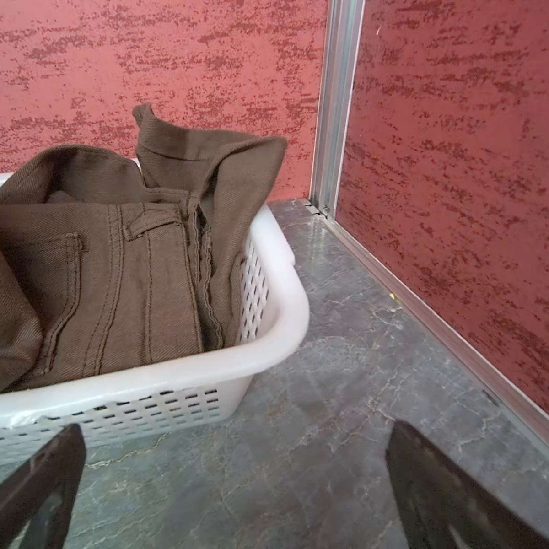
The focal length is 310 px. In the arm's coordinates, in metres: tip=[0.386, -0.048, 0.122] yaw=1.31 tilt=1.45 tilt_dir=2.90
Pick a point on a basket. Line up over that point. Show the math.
Basket: at (2, 422)
Where the gripper would land: below the picture
Gap right in the picture ≈ -0.084 m
Gap up in the picture ≈ 0.015 m
Picture right, in the arm's axes = (cos(yaw), sin(yaw)) = (cos(1.31), sin(1.31)) = (0.258, 0.966)
Picture up, in the arm's axes = (-sin(yaw), cos(yaw)) = (-0.966, 0.258)
Move = gap right × picture right + gap up × picture up = -0.084 × (0.258, 0.966) + 0.015 × (-0.966, 0.258) = (-0.036, -0.077) m
Goal = tip + move = (0.386, -0.048) + (-0.036, -0.077) = (0.350, -0.125) m
Length of the move = √((-0.036)² + (-0.077)²) = 0.085 m
Lined up before the move (within 0.02 m)? 0.085 ≥ 0.02, so no
